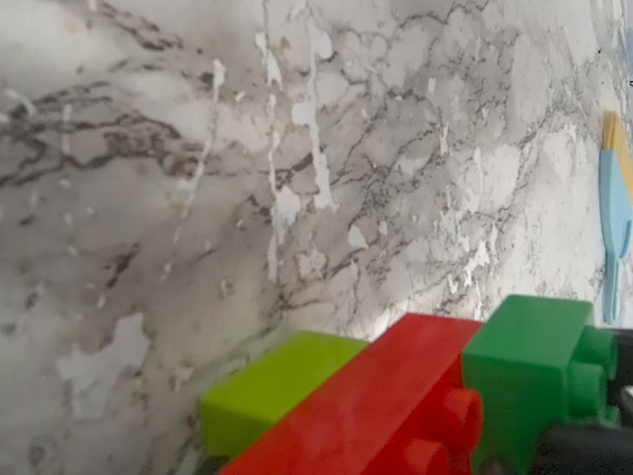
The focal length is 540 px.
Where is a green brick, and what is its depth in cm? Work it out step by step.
Location: (274, 383)
Endpoints: (204, 440), (328, 334)
Apparent span = √((328 − 204)² + (440 − 334)²) = 163 px
Physical span ≈ 3.1 cm
Depth = focal length × physical span ÷ apparent span = 540 × 3.1 ÷ 163 = 10.3 cm
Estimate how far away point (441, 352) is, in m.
0.11
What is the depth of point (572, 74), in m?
0.33
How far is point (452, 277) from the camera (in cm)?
18.1
